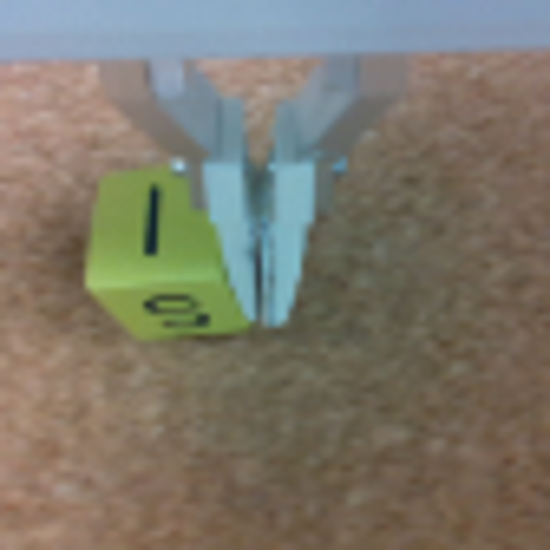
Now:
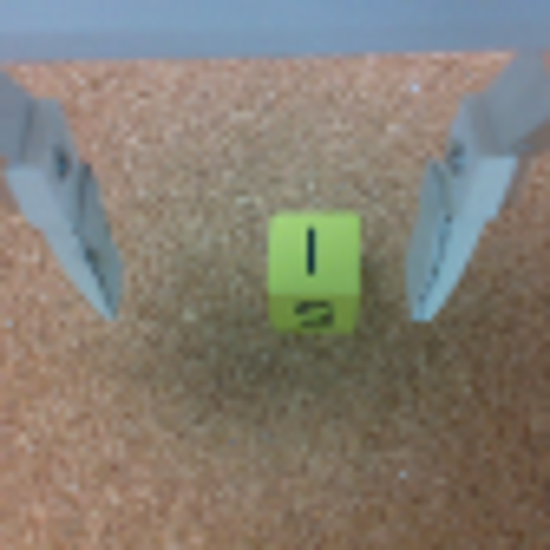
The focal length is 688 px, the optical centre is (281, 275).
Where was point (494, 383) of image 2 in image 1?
[189, 418]
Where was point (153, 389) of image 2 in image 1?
out of view
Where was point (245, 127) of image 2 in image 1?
out of view
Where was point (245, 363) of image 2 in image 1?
out of view
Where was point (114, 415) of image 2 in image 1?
out of view
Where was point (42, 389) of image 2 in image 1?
out of view
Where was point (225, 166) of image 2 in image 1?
out of view
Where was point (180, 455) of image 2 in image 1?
out of view
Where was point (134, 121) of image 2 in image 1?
out of view
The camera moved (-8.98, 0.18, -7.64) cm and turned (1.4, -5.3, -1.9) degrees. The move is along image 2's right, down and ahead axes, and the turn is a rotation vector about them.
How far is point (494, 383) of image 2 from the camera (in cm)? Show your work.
Same point in image 1: (189, 418)
Lens distortion: small
With the camera's turn undone = (189, 418) rotated by (-1.4, 5.3, 1.9) degrees = (248, 432)
Parallax in x = 248 − 494 = -246 px
Pixels from centre = 248 − 281 = -33 px
Depth = (focal length × move right − pixels from centre × move ahead) / parallax = (688 × (-8.98) − (-33) × (-7.64)) / (-246) = (-6178.24 − 252.12) / (-246) = -6430.36 / (-246) = 26.1 cm
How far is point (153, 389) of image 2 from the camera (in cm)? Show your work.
Same point in image 1: out of view, so can't triangulate
Estimated depth ≈ 27.0 cm
